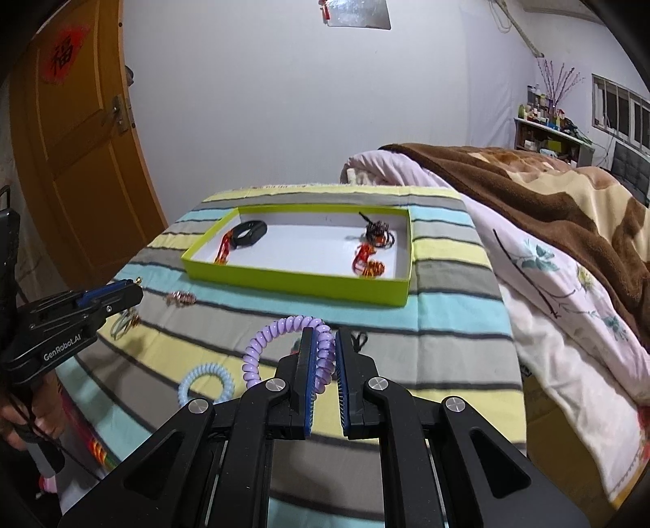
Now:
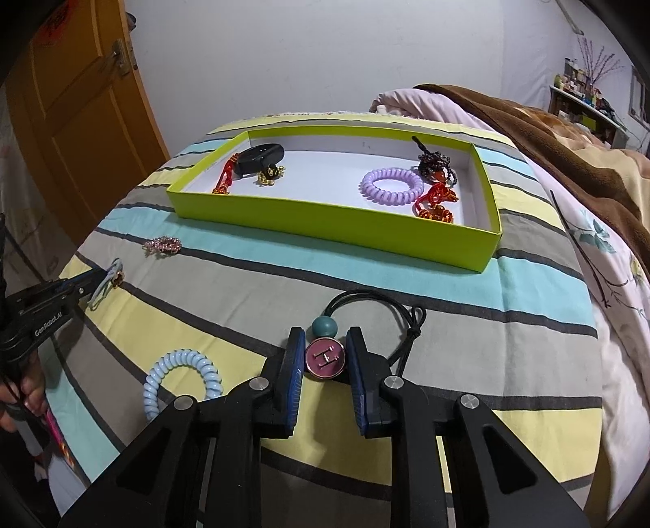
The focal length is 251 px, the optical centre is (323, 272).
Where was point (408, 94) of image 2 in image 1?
[373, 156]
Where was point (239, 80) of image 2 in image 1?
[225, 143]
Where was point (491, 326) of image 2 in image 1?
[407, 339]
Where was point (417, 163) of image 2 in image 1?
[365, 230]
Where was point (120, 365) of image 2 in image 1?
[155, 379]
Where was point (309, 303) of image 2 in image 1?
[286, 333]
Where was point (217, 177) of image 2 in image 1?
[217, 248]
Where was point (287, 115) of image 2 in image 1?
[268, 188]
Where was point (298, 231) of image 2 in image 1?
[278, 288]
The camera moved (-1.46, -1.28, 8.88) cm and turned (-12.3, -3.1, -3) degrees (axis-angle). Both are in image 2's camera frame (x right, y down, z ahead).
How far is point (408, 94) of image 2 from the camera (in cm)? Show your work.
In image 1: (373, 156)
Lens distortion: too large to triangulate
Estimated depth ≈ 50.3 cm
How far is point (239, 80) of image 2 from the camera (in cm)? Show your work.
In image 1: (225, 143)
Lens distortion: too large to triangulate
Estimated depth ≈ 90.2 cm
